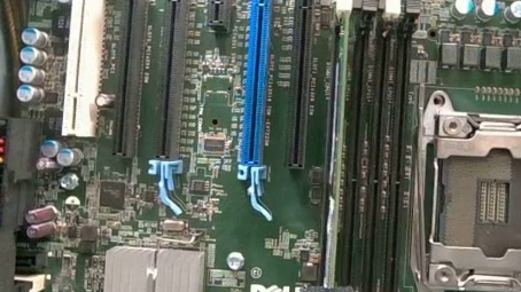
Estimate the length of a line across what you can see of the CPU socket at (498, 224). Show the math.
True size ≈ 8.4 cm
Edges: (495, 291), (503, 116)
Apparent size = sqrt((503 - 495)^2 + (291 - 116)^2) = 175 px
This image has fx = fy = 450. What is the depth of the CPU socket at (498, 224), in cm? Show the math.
Distance from the camera = focal length * true size / apparent size = 450 * 8.4 / 175 = 21.6 cm
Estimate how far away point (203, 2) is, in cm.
22.3
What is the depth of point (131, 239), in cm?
21.9
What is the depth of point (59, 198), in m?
0.220
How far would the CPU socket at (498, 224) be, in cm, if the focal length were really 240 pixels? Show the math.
Distance from the camera = focal length * true size / apparent size = 240 * 8.4 / 175 = 11.5 cm
